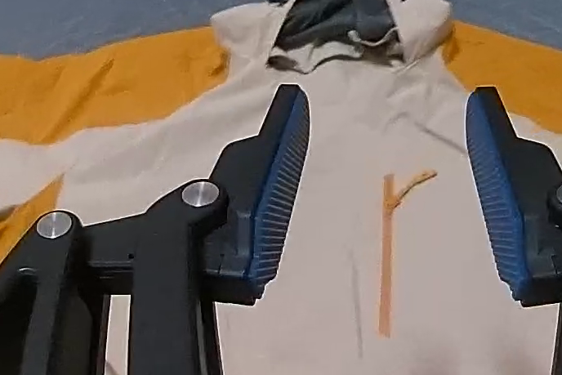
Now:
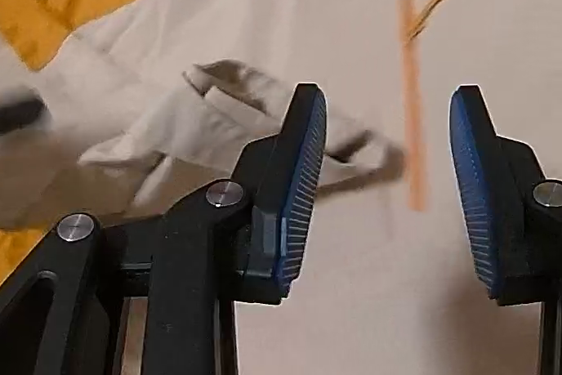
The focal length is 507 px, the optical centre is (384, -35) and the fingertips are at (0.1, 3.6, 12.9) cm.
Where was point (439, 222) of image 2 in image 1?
[400, 348]
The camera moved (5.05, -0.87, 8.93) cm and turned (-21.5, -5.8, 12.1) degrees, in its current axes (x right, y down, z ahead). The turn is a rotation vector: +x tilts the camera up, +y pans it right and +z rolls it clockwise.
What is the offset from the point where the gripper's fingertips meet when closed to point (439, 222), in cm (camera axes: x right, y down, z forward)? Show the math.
In image 1: (400, 348)
Lens distortion: too large to triangulate
Estimated depth ≈ 24.2 cm
Right of the camera ≈ 2.9 cm
Down from the camera ≈ 13.6 cm
From the fingertips = (right, down, depth) - fingertips = (2.9, 13.6, 24.2) - (0.1, 3.6, 12.9) = (2.8, 10.0, 11.3) cm
Would the fingertips close on that exact spot? no
